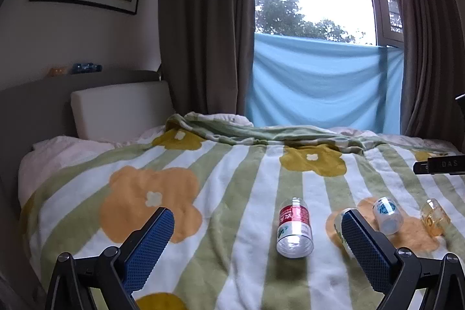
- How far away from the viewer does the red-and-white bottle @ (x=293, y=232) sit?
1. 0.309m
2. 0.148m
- 1
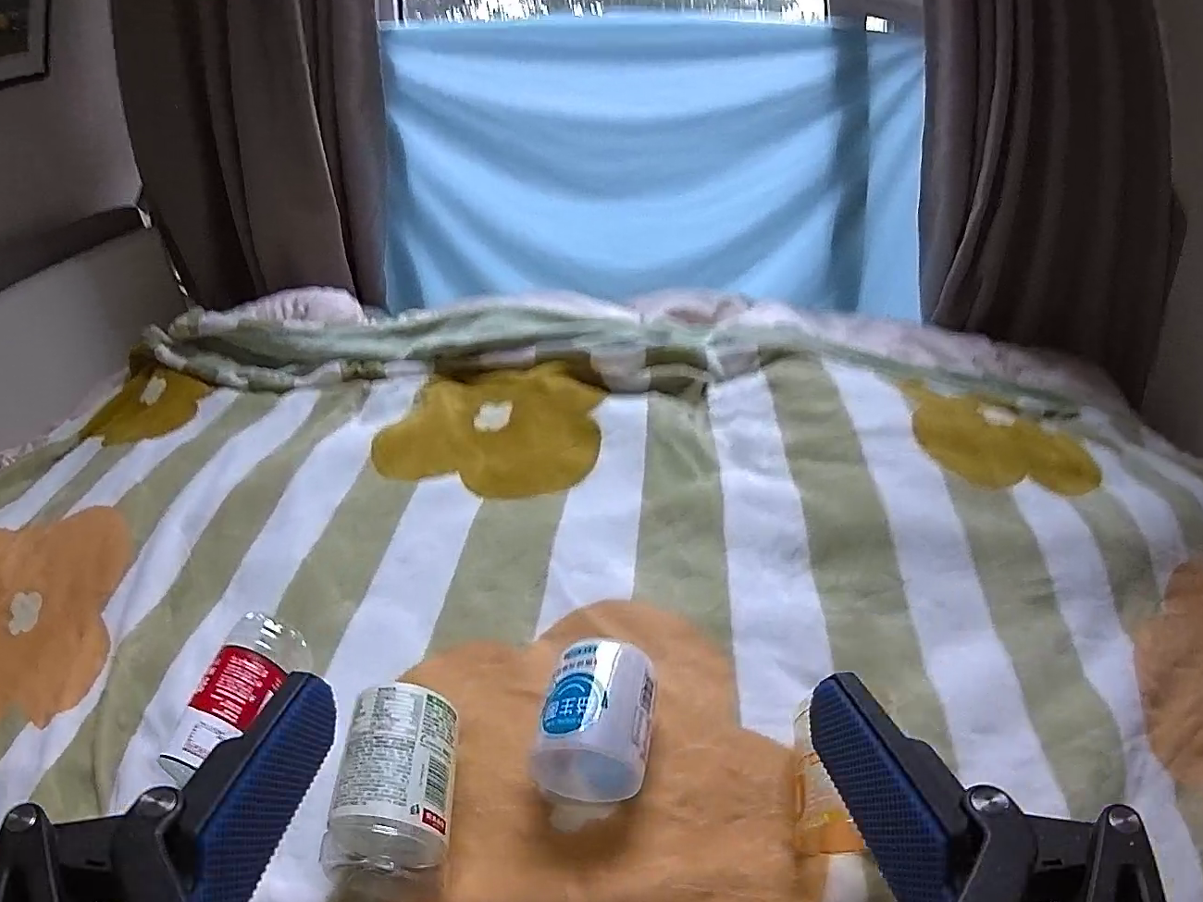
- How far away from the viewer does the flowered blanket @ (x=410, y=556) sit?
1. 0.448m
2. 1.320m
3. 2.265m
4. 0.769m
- 1
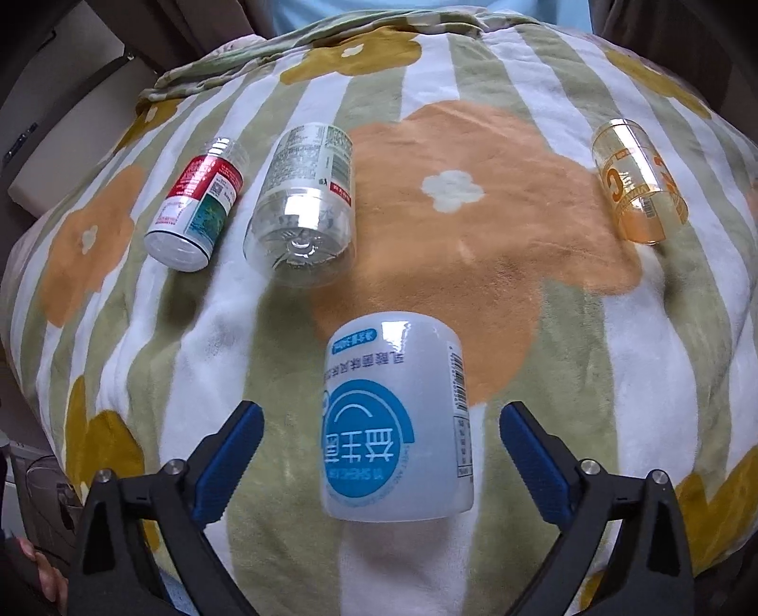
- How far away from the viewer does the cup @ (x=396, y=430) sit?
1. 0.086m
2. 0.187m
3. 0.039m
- 1
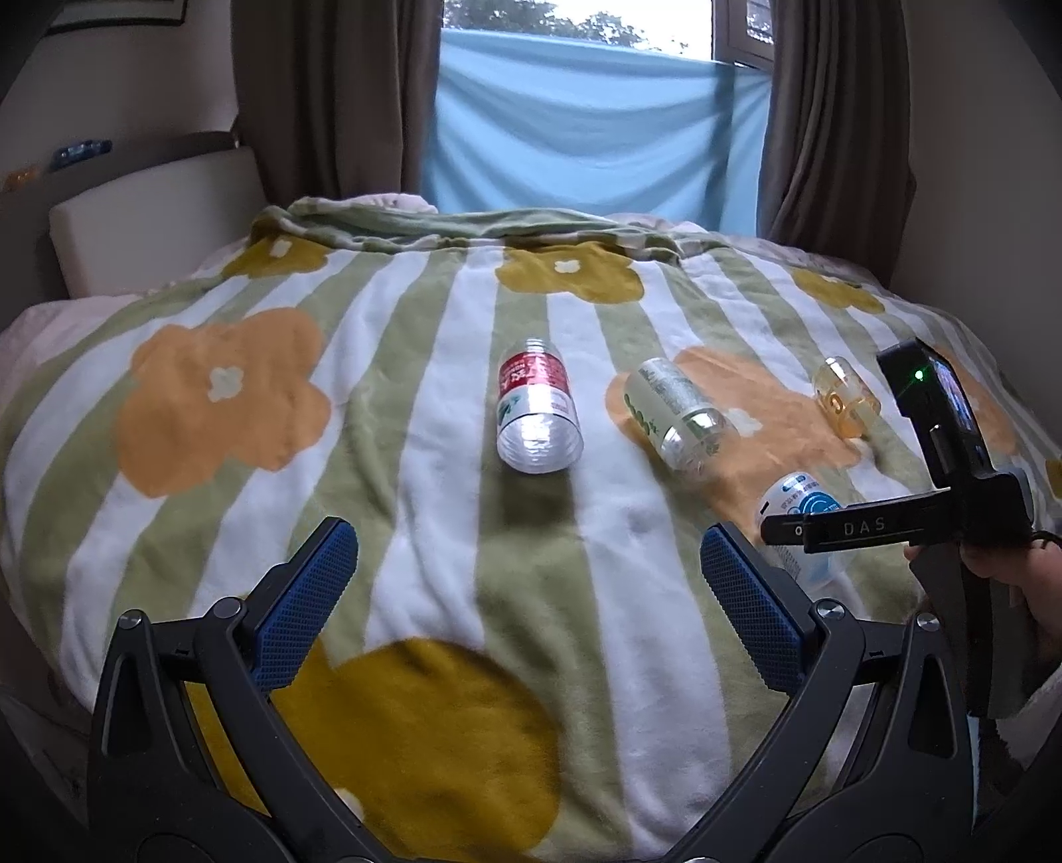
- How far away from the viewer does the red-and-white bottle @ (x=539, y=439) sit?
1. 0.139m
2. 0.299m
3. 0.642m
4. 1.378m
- 2
